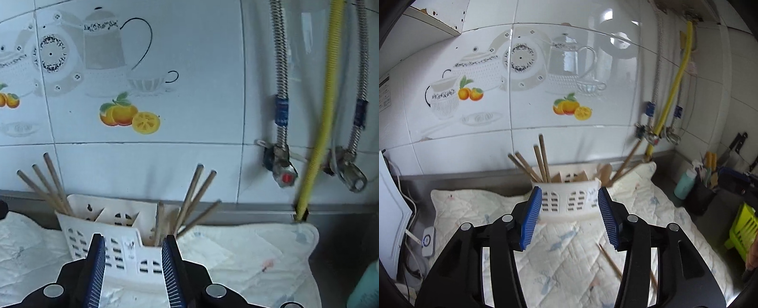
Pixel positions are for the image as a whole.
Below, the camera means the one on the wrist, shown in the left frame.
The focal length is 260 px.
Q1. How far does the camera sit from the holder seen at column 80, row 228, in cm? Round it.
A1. 36

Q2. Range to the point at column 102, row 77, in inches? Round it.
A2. 15

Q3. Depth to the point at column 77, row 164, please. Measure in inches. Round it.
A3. 18

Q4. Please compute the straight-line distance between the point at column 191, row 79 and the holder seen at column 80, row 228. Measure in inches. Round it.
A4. 11

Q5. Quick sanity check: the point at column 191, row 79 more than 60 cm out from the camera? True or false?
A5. False.

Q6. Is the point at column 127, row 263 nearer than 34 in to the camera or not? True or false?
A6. True.

